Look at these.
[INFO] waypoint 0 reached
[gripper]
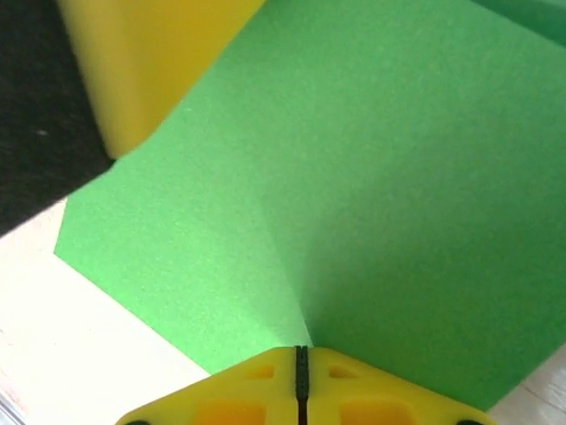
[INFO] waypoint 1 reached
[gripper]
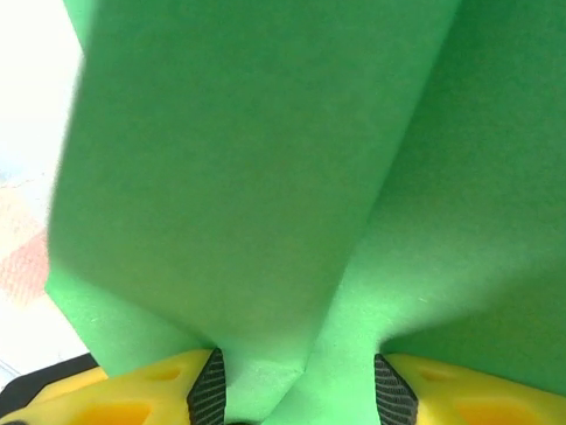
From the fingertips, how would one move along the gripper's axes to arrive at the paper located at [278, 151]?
Move the gripper 0.4 cm left, 5.0 cm up and 0.8 cm back.

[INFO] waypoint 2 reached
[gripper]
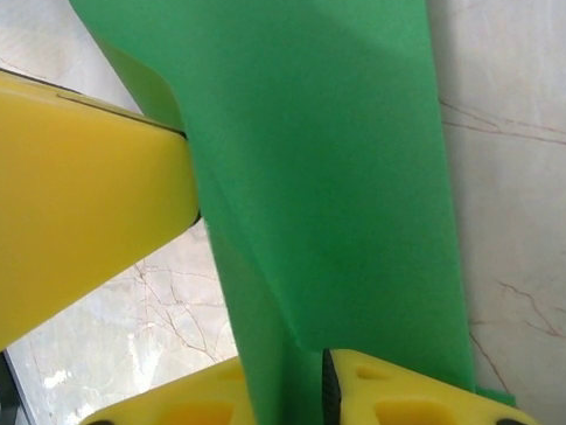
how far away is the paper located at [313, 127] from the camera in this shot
Somewhere near 9.5 cm.

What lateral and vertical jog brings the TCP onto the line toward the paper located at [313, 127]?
The move is 0.2 cm right and 4.4 cm up.

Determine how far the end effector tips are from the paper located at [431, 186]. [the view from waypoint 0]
Roughly 4.8 cm.

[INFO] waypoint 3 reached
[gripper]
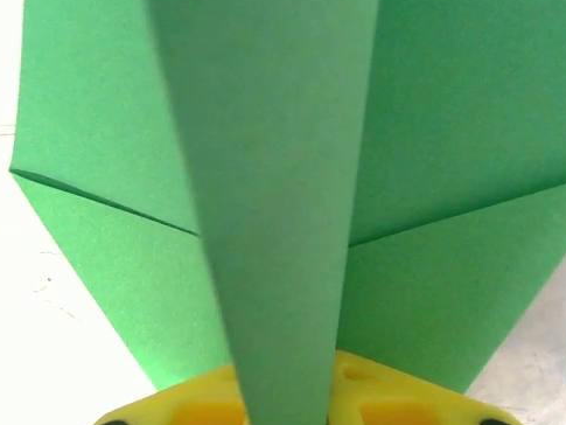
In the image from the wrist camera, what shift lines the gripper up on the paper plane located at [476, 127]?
Translate 2.7 cm right and 5.1 cm up.

